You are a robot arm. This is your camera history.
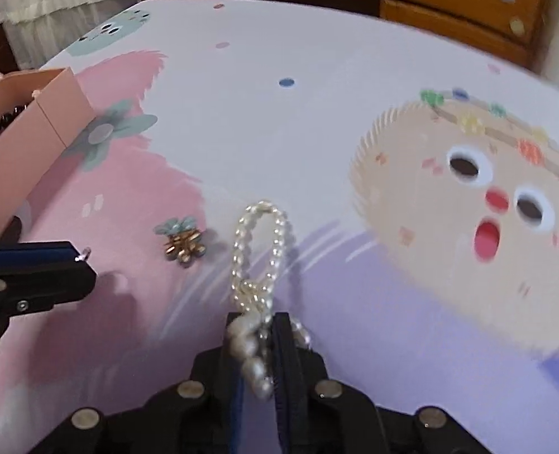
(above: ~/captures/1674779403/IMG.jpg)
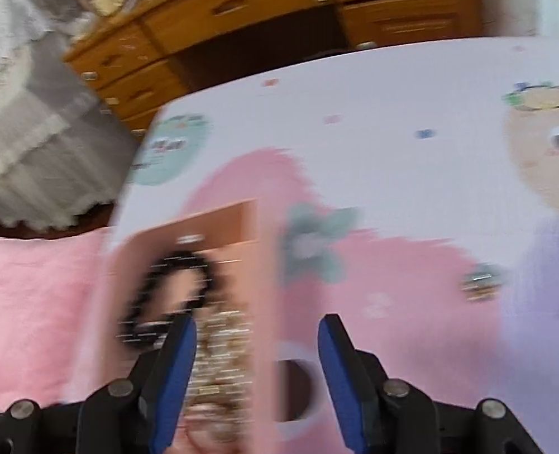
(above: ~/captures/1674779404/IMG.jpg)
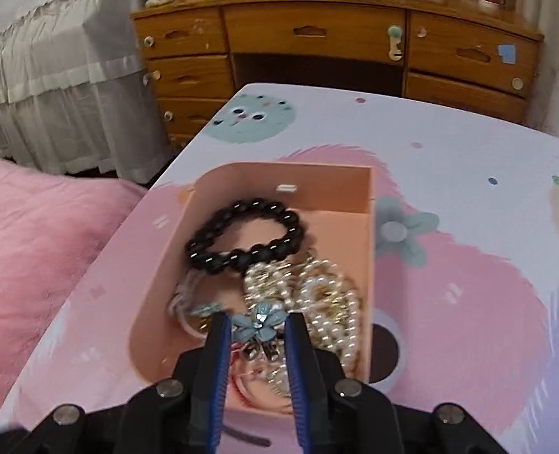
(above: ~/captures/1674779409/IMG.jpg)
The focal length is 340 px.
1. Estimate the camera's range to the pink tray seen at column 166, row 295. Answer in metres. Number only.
0.209
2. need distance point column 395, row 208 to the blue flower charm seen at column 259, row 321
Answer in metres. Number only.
0.191
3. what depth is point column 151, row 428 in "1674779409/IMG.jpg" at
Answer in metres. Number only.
0.061
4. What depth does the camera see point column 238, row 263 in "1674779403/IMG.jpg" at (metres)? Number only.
0.148
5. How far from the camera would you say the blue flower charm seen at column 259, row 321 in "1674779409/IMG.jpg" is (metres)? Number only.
0.133
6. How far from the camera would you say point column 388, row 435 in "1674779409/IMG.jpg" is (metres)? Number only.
0.062
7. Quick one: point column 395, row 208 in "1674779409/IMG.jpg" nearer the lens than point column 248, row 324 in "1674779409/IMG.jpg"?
no
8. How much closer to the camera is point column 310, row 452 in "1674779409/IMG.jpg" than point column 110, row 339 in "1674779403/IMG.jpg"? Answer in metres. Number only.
0.067
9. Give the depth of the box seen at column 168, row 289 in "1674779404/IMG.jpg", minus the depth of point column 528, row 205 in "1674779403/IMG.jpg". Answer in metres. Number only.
0.128
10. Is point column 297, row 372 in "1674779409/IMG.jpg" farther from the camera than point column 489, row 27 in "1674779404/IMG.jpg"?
no
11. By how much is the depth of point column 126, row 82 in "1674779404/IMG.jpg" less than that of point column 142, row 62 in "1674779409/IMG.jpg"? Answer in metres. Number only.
0.147
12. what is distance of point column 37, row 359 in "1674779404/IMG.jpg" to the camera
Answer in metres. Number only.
0.494
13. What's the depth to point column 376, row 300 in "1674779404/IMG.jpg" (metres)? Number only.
0.214
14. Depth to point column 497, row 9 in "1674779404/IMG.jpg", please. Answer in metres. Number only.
0.505
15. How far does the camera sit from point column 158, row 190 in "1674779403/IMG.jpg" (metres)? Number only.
0.178
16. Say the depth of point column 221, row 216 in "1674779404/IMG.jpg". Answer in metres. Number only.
0.246
